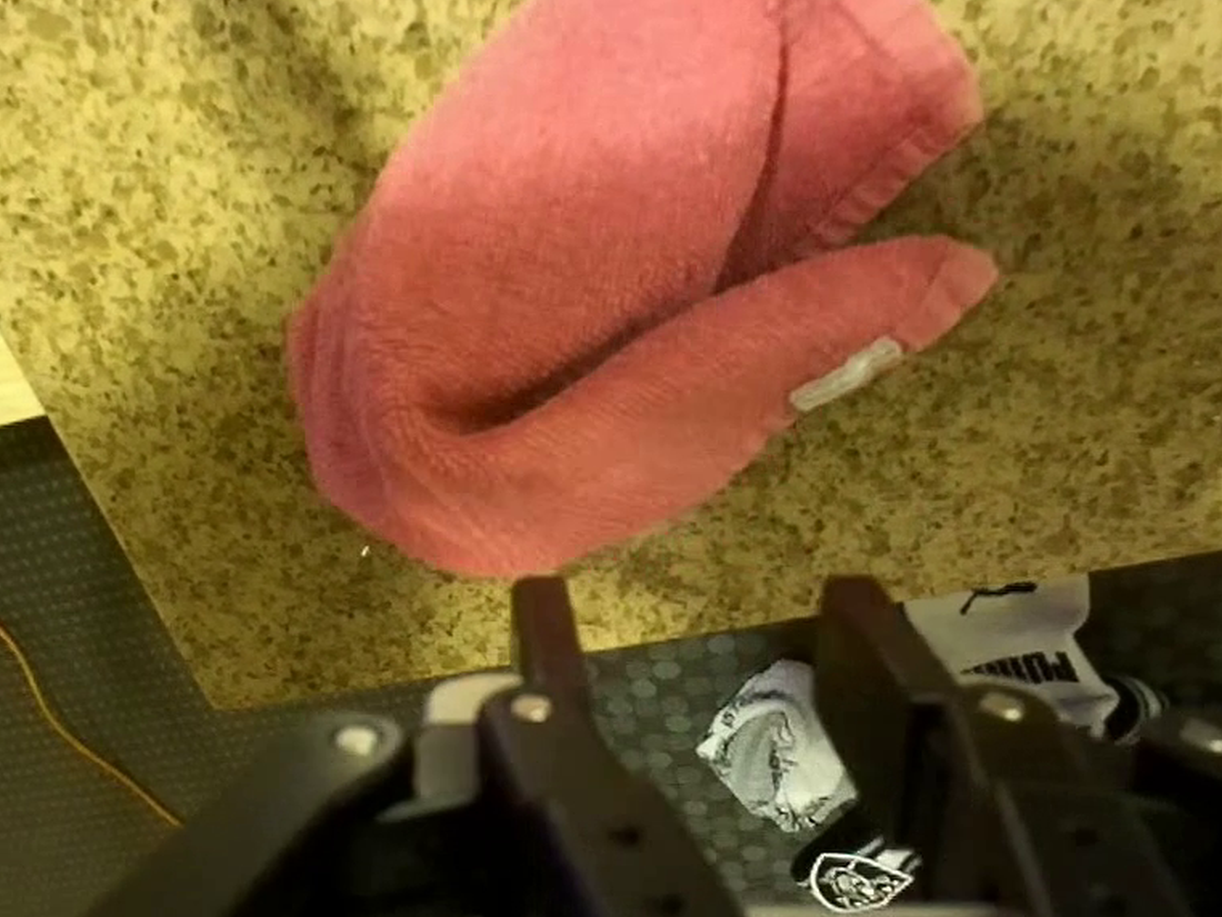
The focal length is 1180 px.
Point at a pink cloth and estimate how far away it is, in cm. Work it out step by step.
Position in the image: (588, 293)
Endpoints: (310, 458), (935, 24)
Apparent span = √((935 - 310)² + (458 - 24)²) = 761 px
Physical span ≈ 17.7 cm
Distance = focal length · physical span / apparent span = 1180 · 17.7 / 761 = 27.4 cm
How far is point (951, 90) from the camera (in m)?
0.276
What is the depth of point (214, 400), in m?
0.359
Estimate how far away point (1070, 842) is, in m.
0.096
